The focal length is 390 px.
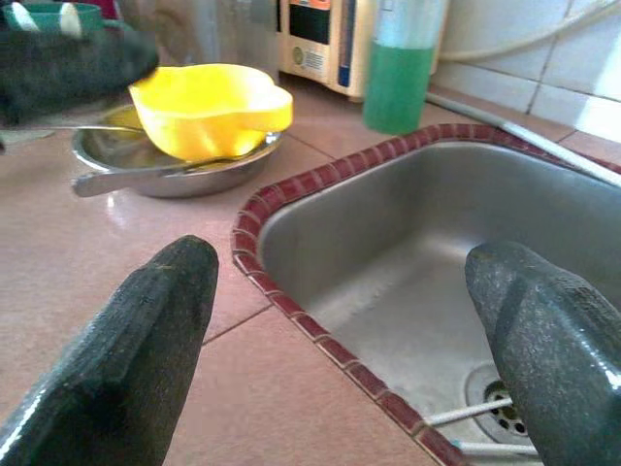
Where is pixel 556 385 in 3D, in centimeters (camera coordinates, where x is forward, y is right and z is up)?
(6.7, 4.3, -2.7)

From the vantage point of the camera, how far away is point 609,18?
0.375m

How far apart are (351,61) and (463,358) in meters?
0.318

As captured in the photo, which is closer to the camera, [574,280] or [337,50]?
[574,280]

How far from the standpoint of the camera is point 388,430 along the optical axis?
155 millimetres

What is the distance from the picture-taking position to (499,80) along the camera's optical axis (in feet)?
1.542

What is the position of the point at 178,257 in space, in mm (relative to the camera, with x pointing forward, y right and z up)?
(85, -29, -6)

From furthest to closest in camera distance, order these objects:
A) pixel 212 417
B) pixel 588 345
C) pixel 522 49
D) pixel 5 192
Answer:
1. pixel 522 49
2. pixel 5 192
3. pixel 212 417
4. pixel 588 345

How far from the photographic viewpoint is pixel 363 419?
159 millimetres

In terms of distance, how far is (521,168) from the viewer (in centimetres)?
39.7

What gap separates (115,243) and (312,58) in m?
0.309

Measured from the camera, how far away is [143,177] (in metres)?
0.240

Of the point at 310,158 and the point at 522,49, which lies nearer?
the point at 310,158

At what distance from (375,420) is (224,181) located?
0.622 feet

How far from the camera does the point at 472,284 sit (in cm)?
9.6

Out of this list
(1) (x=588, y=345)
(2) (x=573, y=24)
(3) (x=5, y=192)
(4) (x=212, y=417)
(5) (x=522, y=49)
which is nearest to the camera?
(1) (x=588, y=345)

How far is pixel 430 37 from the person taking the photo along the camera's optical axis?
0.346m

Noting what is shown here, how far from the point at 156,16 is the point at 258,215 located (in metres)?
0.275

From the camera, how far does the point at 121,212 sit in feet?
0.889

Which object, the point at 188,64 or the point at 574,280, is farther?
the point at 188,64

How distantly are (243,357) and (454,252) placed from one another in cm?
35.4

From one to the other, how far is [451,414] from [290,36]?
42.9 centimetres

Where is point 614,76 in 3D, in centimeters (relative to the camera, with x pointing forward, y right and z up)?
(38.9, 30.5, 15.2)
